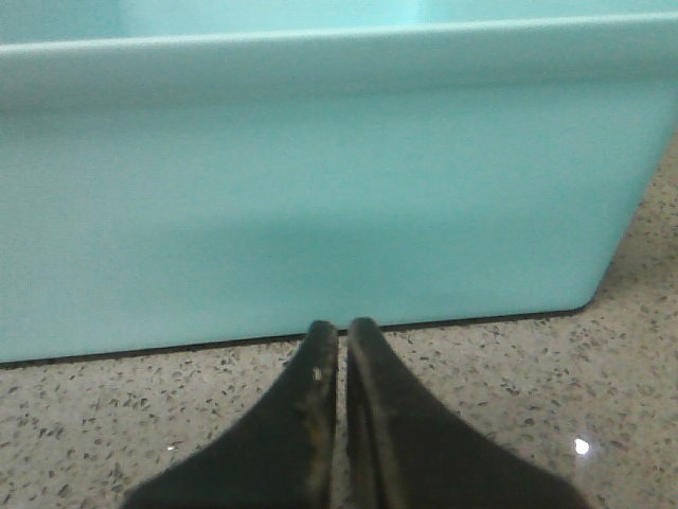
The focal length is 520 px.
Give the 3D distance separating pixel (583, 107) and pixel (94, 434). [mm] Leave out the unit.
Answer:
162
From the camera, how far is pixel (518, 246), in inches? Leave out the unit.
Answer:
6.4
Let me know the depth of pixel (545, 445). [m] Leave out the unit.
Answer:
0.146
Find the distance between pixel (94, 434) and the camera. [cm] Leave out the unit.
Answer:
15.2
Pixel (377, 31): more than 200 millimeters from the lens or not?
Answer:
No
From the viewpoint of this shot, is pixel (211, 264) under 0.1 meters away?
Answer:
No
